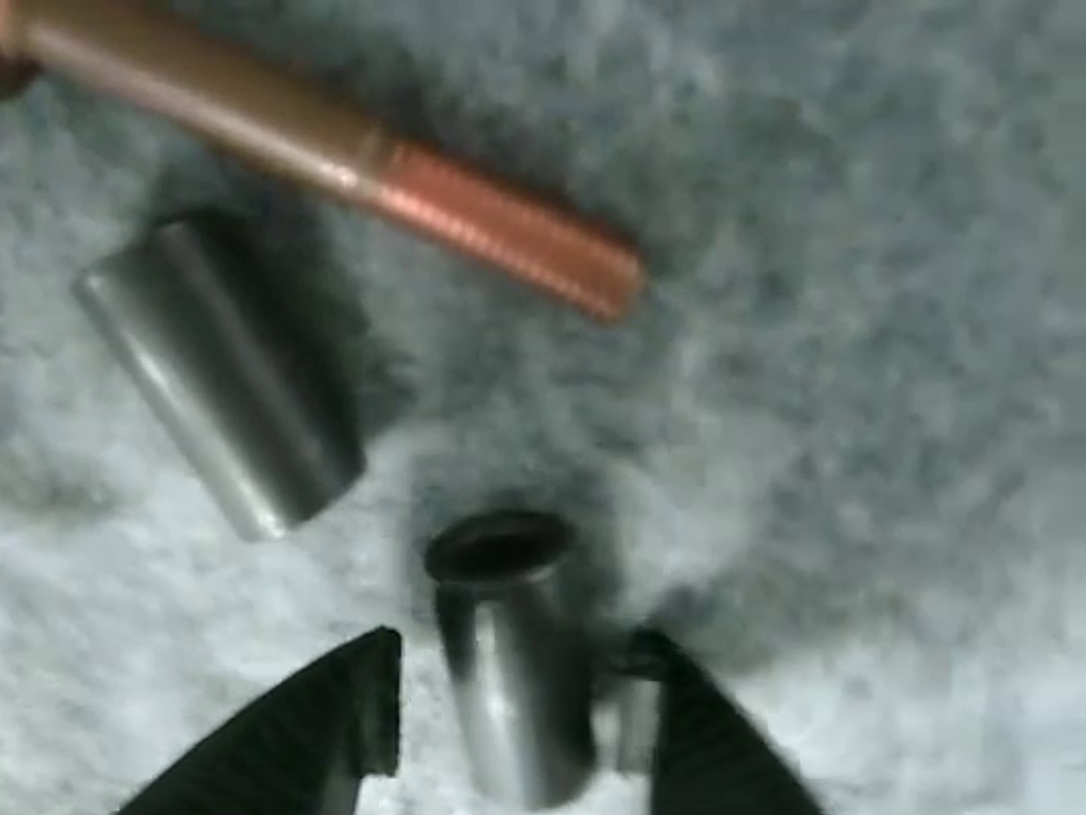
Measured across, the sleeve comes to 1.5 cm.
In this image, the depth of the sleeve is roughly 9.1 cm.
The distance separating the sleeve at x=507, y=617 and the bolt at x=282, y=132 is roughly 4.9 cm.
Measured from the camera, the bolt is 7.6 cm away.
